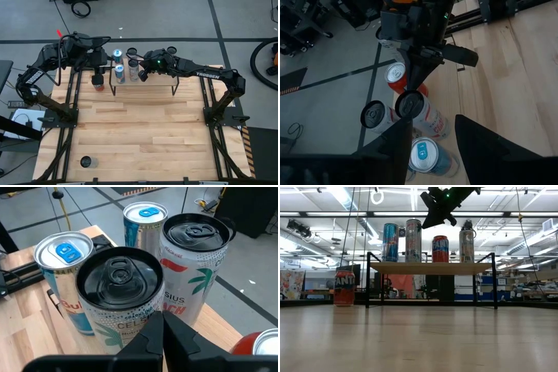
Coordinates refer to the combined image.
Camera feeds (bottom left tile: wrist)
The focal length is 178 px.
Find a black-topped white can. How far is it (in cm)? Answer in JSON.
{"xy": [118, 291], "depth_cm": 10.4}
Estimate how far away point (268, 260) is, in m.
1.863
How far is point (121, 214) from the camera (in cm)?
238.2
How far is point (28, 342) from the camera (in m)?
0.390
